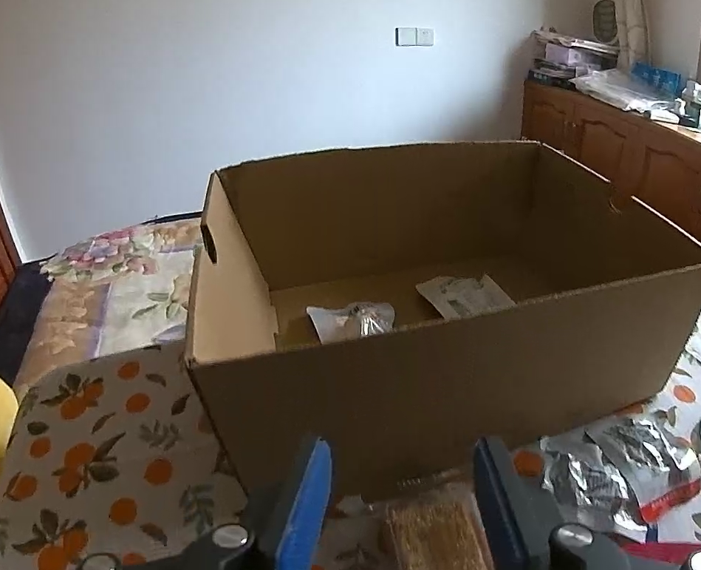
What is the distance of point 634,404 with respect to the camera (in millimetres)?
278

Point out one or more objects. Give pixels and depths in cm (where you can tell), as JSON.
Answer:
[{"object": "open cardboard box", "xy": [451, 369], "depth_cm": 19.6}, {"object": "orange-print bedspread", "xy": [111, 494], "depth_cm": 24.4}, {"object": "clear-wrapped brown grain bar", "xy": [444, 565]}]

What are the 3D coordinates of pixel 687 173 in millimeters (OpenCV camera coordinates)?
(1118, -418, 1198)

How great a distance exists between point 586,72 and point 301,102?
1281 mm

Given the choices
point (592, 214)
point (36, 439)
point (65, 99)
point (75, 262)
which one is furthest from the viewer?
point (65, 99)

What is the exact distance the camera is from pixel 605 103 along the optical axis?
153.0 cm

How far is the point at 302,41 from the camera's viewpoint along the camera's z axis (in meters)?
1.710

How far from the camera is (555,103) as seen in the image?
1828mm

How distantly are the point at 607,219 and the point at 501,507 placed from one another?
0.314 metres

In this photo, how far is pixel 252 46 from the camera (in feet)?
5.481

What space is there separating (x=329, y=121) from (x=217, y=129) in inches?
19.33

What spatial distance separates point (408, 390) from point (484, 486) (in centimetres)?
10.2

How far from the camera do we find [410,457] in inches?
9.13

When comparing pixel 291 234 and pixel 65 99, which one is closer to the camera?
pixel 291 234

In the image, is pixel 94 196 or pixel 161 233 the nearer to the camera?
pixel 161 233

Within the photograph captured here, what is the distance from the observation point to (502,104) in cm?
205.0

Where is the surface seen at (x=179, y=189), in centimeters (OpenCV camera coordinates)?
(-77.1, -43.6, 191.0)

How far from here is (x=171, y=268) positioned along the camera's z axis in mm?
999
